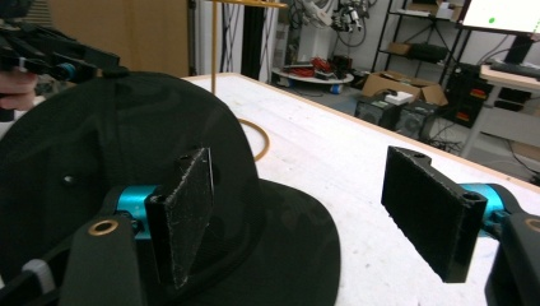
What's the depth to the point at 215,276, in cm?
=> It's roughly 17.7 cm from the lens.
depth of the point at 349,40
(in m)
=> Around 3.370 m.
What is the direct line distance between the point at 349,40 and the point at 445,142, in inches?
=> The distance is about 75.4 in.
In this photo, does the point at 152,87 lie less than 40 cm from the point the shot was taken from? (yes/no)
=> yes
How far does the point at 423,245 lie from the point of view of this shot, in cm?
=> About 8.3 cm from the camera.
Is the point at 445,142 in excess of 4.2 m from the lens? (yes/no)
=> no
